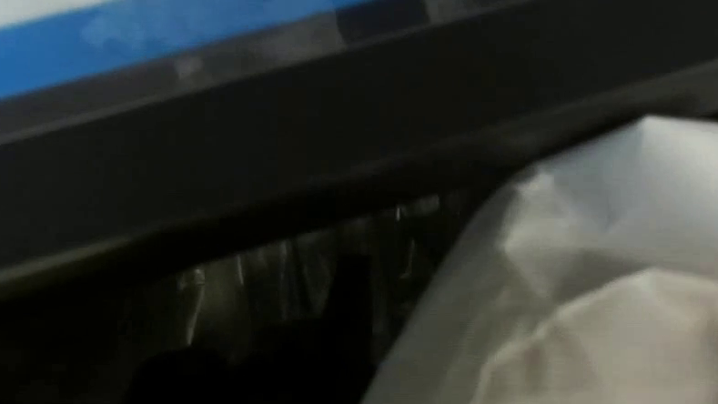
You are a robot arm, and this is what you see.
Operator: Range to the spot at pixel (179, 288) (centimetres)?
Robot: ~35.4 cm.
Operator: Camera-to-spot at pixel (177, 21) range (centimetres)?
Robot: ~9.8 cm.
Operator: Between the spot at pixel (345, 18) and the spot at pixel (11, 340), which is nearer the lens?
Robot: The spot at pixel (345, 18).
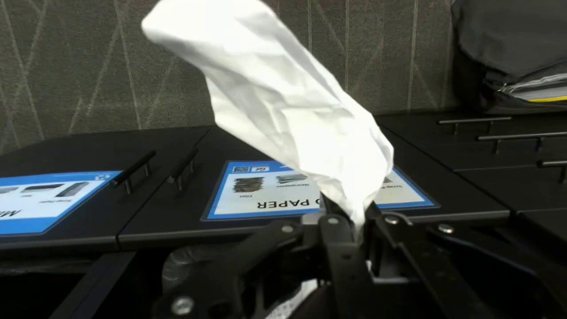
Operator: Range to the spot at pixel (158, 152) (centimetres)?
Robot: ~69.6 cm.
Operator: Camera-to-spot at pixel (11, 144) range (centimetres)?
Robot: ~102.2 cm.
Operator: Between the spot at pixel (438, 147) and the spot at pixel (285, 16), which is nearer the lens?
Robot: The spot at pixel (438, 147).
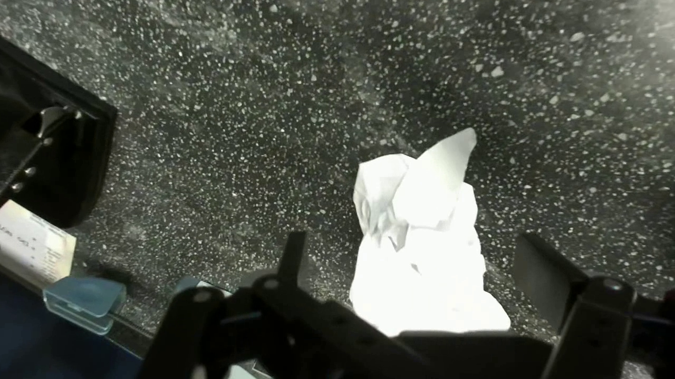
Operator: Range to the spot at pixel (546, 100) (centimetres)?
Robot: ~20.2 cm.
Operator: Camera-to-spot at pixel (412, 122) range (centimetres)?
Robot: ~22.7 cm.
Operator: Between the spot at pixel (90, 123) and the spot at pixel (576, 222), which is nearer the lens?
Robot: The spot at pixel (576, 222).
